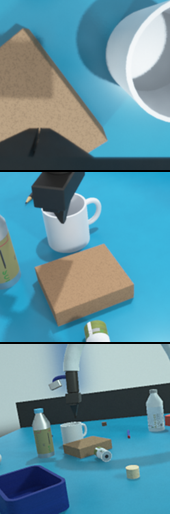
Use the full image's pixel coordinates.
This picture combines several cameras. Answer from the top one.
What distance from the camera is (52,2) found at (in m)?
0.21

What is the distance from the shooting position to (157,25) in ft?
0.72

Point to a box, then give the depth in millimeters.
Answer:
(20, 97), 197 millimeters

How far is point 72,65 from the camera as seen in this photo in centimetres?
22.7

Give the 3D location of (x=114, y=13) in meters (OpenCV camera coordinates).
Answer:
(0.028, -0.067, 0.219)

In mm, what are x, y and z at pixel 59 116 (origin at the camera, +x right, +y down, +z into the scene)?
(-25, 30, 204)

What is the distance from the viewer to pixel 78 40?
0.22 m

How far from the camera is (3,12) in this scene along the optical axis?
0.21 m

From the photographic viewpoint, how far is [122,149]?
25.3 centimetres

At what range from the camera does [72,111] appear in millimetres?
204

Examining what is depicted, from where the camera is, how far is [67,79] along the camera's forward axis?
0.753 ft
